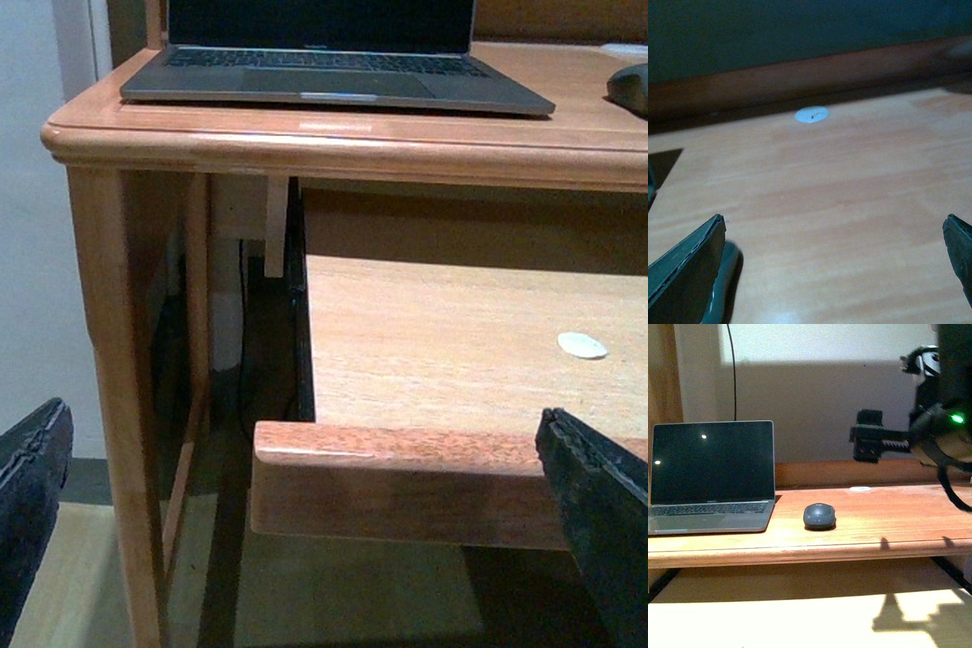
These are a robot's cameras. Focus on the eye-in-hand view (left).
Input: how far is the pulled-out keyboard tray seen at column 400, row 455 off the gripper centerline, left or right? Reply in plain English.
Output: To be in line with the pulled-out keyboard tray seen at column 400, row 455, the fingertips should slide 46 mm right.
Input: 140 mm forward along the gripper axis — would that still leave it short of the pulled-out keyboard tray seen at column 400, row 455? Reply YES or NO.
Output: NO
